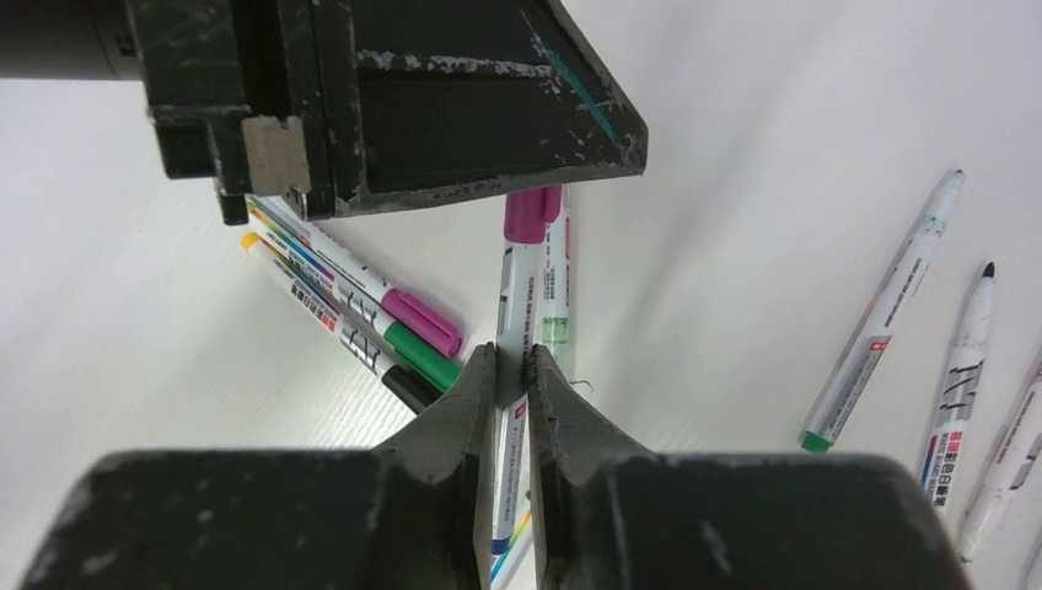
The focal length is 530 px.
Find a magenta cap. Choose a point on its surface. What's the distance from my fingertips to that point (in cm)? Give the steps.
Where the fingertips would meet: pixel (512, 357), depth ≈ 15.0 cm
Magenta cap: pixel (533, 205), depth ≈ 12.8 cm
Forward = object depth − fingertip depth = 12.8 − 15.0 = -2.2 cm
Right of the fingertips ≈ 0.5 cm
Down from the fingertips ≈ -3.9 cm
Distance = √(forward² + right² + down²) = √((-2.2)² + 0.5² + (-3.9)²) = 4.5 cm
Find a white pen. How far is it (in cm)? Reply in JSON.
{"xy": [844, 387], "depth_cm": 21.7}
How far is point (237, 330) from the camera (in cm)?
26.1
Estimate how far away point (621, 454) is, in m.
0.076
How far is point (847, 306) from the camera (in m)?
0.220
